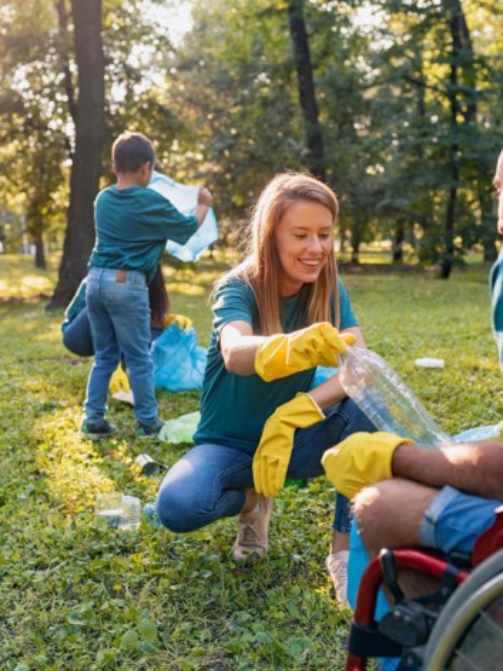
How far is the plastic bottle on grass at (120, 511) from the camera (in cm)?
370.1
